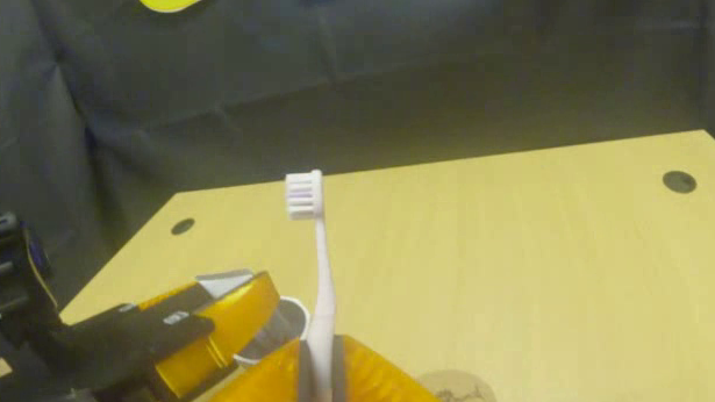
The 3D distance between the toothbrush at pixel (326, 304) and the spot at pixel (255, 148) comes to 0.680 metres.
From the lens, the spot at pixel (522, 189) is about 0.488 metres away.
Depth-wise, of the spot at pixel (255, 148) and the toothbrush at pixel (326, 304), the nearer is the toothbrush at pixel (326, 304).
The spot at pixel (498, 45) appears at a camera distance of 0.482 metres.
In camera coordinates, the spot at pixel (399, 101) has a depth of 0.606 metres.
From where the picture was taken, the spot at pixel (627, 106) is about 0.461 metres away.
